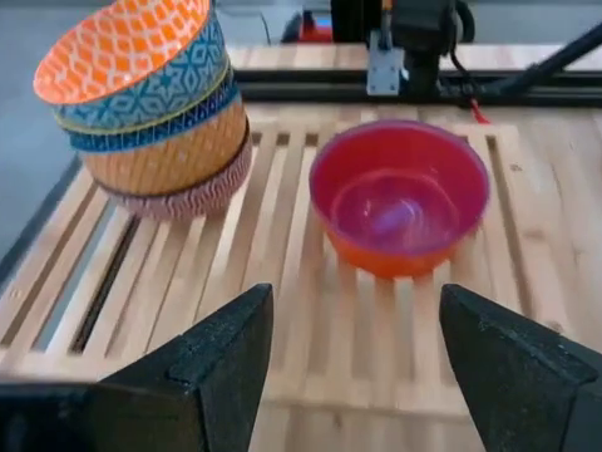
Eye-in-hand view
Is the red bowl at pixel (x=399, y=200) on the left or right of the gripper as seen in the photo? Right.
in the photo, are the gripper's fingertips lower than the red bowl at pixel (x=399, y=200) Yes.
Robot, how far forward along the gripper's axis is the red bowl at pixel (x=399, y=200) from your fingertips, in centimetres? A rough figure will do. 20 centimetres.
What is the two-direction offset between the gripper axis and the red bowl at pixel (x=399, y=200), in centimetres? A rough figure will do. Right: 5 centimetres, down: 3 centimetres.
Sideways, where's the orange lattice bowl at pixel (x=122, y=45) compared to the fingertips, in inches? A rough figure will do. Left: 6 inches.
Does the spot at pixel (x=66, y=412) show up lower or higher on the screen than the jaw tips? Lower.
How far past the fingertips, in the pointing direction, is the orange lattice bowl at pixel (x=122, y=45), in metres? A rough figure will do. 0.20 metres.
